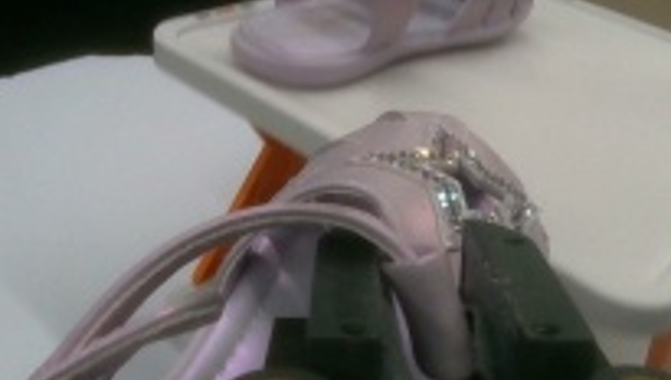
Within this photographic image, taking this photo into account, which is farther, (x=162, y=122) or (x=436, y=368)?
(x=162, y=122)

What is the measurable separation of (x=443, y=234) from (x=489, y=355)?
0.033 metres

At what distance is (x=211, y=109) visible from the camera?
61.2cm

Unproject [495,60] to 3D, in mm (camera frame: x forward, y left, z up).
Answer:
(341, -77, 61)

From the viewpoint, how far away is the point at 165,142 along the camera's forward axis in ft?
1.837

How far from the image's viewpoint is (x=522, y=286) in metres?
0.087

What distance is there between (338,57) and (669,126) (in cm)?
14.6

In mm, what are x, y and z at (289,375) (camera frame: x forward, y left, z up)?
(72, 5, -19)

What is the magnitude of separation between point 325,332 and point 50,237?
415mm

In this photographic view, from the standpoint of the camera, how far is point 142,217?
48.0cm

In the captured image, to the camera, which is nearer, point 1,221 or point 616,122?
point 616,122

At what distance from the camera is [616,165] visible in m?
0.268

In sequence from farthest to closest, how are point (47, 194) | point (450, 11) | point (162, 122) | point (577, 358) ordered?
point (162, 122), point (47, 194), point (450, 11), point (577, 358)

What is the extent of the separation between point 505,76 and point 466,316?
0.807 feet

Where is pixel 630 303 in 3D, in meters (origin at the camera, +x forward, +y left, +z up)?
(0.195, -0.082, -0.032)

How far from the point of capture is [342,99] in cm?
28.3

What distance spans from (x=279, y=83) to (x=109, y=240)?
8.70 inches

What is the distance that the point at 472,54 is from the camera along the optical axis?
1.135ft

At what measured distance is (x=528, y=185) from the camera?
247 millimetres

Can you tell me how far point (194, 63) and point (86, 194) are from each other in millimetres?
233

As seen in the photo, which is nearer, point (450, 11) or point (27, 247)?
point (450, 11)

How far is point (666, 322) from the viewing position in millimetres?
198

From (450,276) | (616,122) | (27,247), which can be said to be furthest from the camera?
(27,247)
